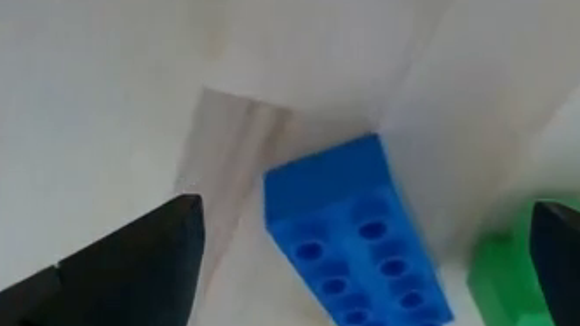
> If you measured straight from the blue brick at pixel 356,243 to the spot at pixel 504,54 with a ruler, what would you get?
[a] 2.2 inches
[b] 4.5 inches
[a] 2.2 inches
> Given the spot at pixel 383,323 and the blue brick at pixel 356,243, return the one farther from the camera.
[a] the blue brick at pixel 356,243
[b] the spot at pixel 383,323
[b] the spot at pixel 383,323
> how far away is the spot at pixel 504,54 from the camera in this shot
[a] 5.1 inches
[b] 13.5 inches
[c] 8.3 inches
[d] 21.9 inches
[a] 5.1 inches
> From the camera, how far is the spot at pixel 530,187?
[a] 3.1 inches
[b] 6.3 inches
[b] 6.3 inches
